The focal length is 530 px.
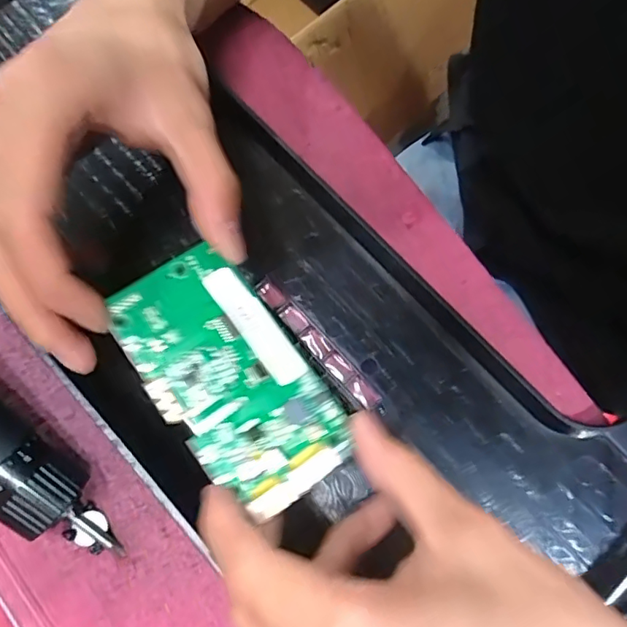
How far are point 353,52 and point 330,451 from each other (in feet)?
2.026

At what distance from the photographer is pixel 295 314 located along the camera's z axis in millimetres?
252

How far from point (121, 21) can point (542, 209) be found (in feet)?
0.939

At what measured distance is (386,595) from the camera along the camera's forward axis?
0.397 ft

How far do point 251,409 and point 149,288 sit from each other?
57 mm

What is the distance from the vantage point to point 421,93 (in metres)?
0.790

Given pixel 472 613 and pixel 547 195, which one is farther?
pixel 547 195

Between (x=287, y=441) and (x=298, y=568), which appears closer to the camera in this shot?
(x=298, y=568)

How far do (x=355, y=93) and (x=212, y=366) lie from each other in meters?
0.621

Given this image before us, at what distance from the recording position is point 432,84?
79.0cm

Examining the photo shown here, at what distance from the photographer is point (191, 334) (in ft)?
0.632

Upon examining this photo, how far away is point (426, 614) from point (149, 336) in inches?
4.98

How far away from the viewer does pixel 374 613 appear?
0.116 meters

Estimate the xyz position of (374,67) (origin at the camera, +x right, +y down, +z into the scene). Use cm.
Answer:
(8.0, -32.3, 70.9)

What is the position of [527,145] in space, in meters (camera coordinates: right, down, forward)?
(0.144, -0.113, 0.358)

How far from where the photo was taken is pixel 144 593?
0.224m

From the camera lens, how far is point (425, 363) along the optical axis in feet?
0.789

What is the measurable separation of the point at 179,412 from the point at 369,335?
9.8cm

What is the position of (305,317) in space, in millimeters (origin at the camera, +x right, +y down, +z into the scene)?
(-4, 2, 252)

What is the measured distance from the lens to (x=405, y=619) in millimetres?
115

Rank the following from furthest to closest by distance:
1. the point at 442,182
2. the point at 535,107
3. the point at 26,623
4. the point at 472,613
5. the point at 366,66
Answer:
the point at 366,66 > the point at 442,182 > the point at 535,107 > the point at 26,623 > the point at 472,613

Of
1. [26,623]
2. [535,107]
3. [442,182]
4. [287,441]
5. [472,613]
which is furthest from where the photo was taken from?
[442,182]

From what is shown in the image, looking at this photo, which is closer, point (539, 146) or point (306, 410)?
point (306, 410)
